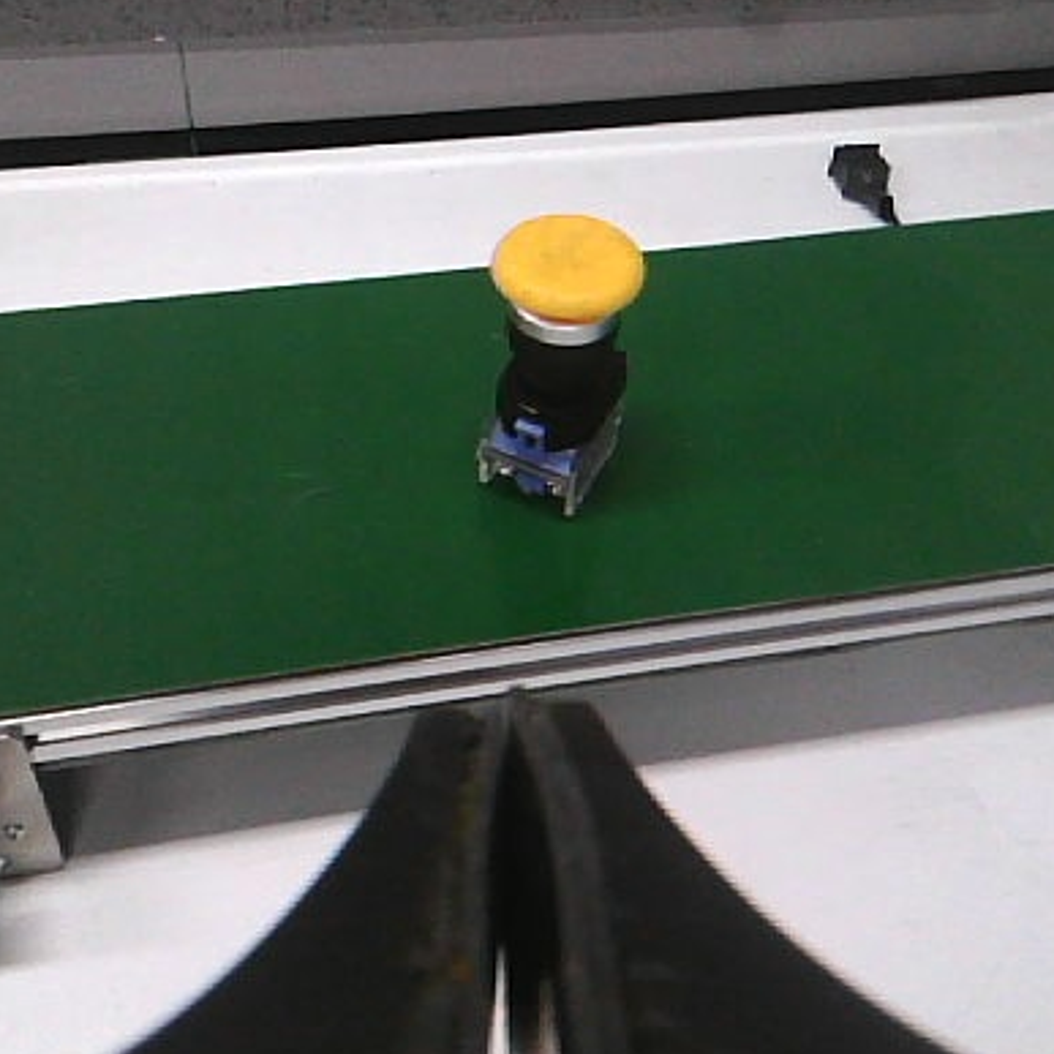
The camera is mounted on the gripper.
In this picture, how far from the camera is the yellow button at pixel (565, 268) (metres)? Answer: 0.311 metres.
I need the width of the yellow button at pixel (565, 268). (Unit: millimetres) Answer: roughly 36 millimetres
